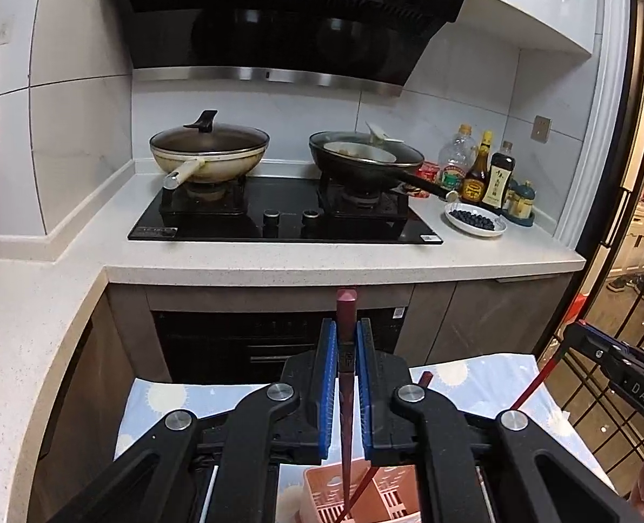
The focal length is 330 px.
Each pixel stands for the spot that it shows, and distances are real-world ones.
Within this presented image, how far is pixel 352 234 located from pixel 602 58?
990mm

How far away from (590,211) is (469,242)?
1.554 ft

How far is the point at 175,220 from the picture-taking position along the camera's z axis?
0.731 metres

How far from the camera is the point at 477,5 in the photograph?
2.125ft

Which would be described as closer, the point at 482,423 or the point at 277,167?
the point at 482,423

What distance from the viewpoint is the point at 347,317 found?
0.113 metres

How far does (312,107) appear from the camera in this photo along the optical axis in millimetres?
1019

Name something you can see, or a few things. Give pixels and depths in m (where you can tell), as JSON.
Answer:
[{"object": "dark red chopstick", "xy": [345, 409]}, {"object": "white counter", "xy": [345, 258], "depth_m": 0.691}]

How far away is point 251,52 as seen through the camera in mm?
811

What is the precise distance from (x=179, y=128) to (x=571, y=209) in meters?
1.207

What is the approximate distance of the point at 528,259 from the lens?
30.75 inches

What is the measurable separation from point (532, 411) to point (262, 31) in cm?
108.5

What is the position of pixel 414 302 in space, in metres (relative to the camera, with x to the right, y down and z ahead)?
(0.218, 0.098, 0.765)

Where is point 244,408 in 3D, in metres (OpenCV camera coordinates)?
(-0.018, 0.034, 0.071)

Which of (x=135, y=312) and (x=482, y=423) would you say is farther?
(x=135, y=312)

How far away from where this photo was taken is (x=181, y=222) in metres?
0.731

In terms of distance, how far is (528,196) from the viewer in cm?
97.7

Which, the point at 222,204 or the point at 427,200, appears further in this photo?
the point at 427,200
